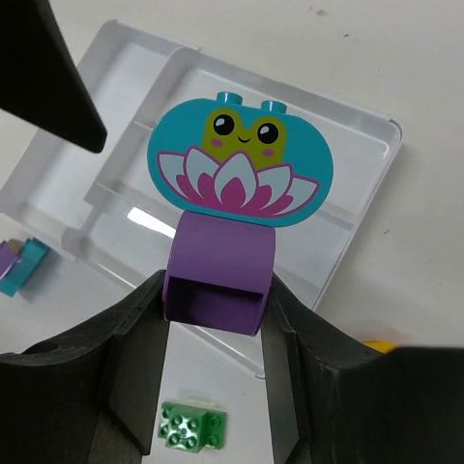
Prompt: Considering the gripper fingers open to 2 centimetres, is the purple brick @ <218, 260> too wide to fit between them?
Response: Yes.

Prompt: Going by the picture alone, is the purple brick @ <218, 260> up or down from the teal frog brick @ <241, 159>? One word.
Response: Down.

